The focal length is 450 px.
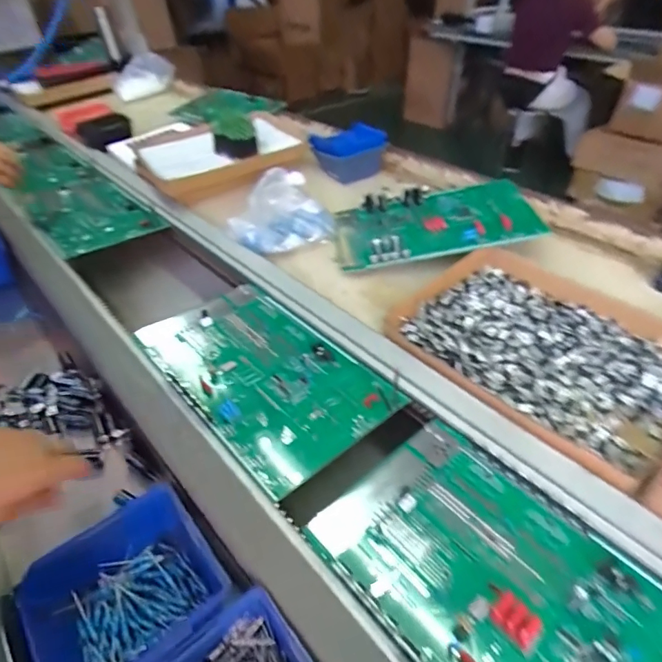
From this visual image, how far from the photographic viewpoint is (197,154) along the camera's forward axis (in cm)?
107.2

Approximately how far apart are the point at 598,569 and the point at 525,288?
0.37 meters

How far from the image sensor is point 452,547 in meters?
0.37

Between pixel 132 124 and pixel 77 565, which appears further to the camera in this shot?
pixel 132 124

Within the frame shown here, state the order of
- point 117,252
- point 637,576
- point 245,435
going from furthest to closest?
point 117,252 > point 245,435 > point 637,576

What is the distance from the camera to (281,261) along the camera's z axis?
759 mm

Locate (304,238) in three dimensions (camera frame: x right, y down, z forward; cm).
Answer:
(-4.6, -15.9, 77.5)

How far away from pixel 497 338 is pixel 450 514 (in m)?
0.24

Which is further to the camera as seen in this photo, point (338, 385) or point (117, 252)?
point (117, 252)

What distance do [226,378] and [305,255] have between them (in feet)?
1.01

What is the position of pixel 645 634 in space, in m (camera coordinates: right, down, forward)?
(0.230, 0.222, 0.330)

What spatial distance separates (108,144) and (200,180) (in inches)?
23.44

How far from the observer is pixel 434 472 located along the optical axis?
0.43 metres

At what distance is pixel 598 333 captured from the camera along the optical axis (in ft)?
1.81

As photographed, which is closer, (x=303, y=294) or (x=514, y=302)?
(x=514, y=302)

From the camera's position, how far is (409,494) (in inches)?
16.01

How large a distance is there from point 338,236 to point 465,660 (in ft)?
2.04

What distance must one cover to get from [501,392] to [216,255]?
1.685 feet

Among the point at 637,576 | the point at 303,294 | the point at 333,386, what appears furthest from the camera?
the point at 303,294

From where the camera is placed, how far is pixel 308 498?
1.357 feet

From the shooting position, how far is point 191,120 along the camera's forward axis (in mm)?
1414

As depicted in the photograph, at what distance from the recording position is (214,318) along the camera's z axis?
623 mm

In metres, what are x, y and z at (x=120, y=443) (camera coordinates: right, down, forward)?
(-0.245, 0.131, 0.525)
